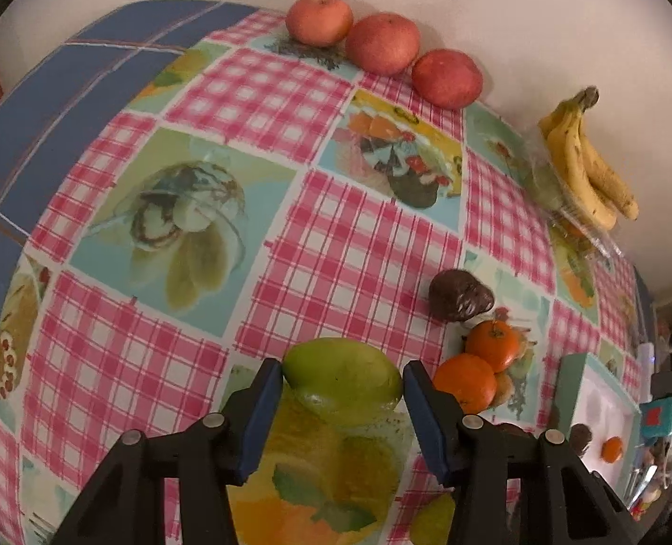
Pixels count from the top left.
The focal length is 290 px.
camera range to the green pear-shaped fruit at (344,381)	0.103 metres
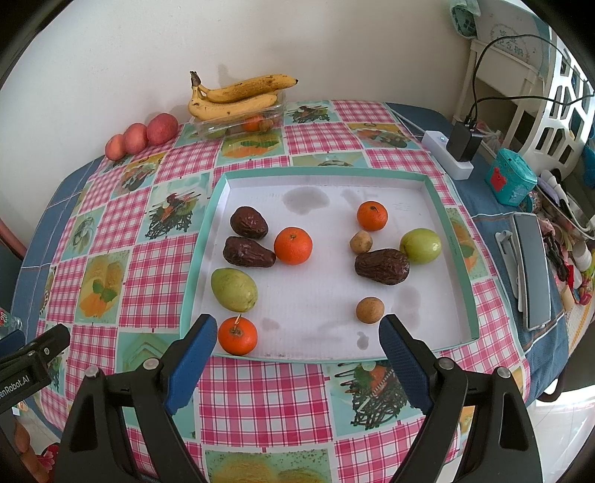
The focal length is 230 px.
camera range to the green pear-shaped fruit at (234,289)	0.199 metres
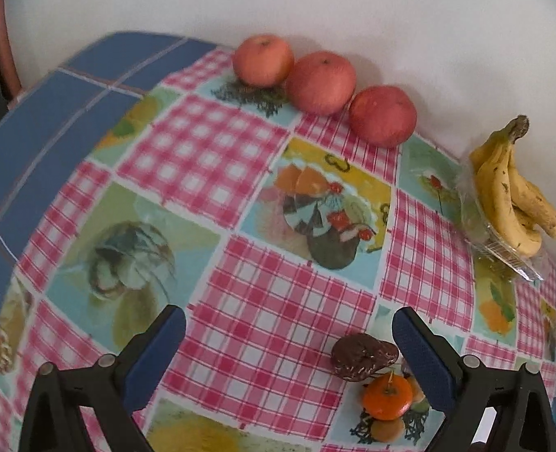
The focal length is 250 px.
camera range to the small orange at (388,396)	0.130 metres
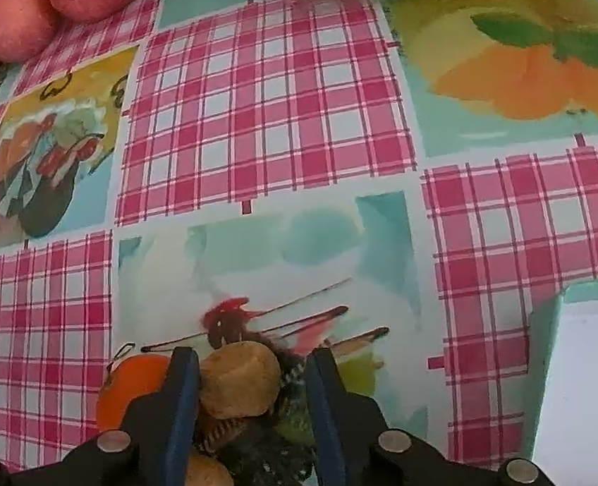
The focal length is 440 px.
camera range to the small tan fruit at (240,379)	0.124 metres
